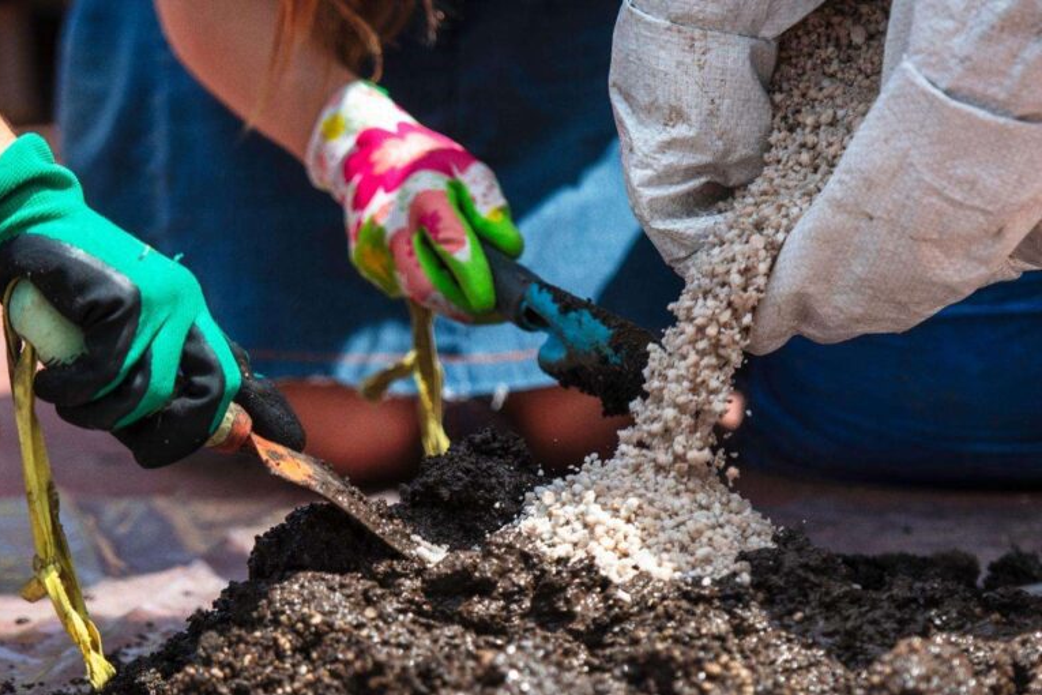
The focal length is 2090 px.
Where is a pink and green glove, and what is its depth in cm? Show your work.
Position in the image: (410, 203)
Endpoints: (333, 101), (495, 318)
Span in pixels = sqrt((495 - 333)**2 + (318 - 101)**2) = 271 px
Real span ~ 16.0 cm
Depth = focal length * real span / span in pixels = 2090 * 16.0 / 271 = 123.4 cm
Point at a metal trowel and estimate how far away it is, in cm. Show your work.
Position in the image: (230, 431)
Endpoints: (12, 305), (440, 556)
Span in pixels = sqrt((440 - 12)**2 + (556 - 305)**2) = 496 px
Real span ~ 24.5 cm
Depth = focal length * real span / span in pixels = 2090 * 24.5 / 496 = 103.2 cm
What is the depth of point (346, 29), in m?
1.389
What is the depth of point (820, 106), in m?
1.048
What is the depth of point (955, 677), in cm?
91.5
